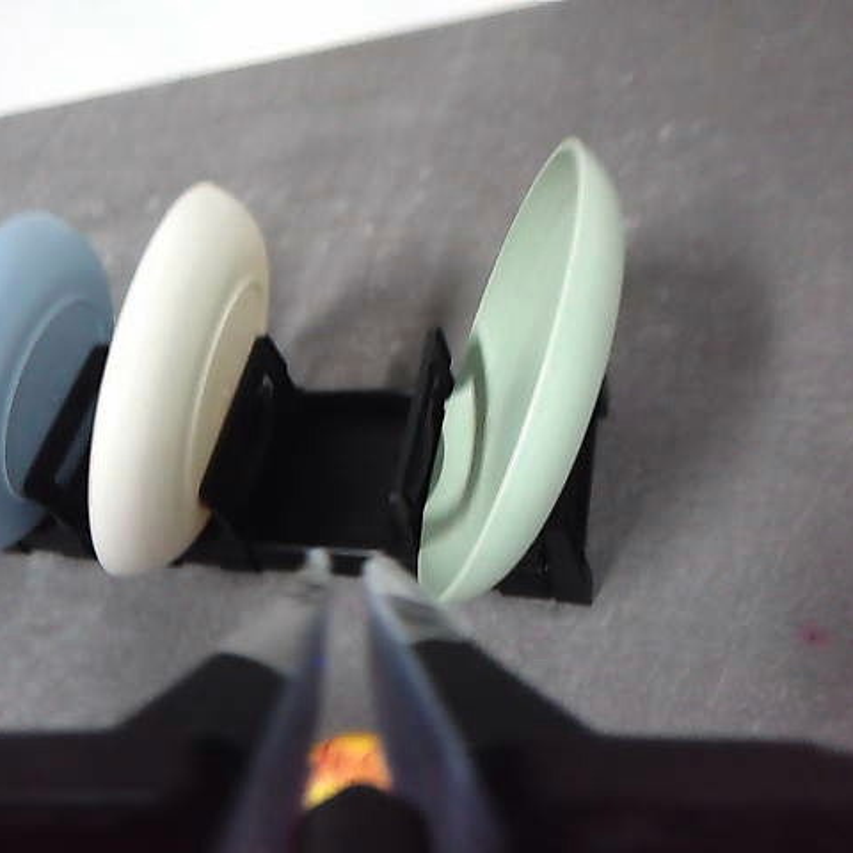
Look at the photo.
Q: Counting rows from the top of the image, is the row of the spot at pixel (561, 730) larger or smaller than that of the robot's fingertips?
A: Larger
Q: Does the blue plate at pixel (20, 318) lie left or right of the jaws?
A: Left
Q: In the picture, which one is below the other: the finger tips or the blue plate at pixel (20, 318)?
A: The finger tips
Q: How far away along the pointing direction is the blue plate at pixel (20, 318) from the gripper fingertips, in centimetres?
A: 28.4 cm
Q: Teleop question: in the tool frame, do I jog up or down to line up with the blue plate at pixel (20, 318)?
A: Down
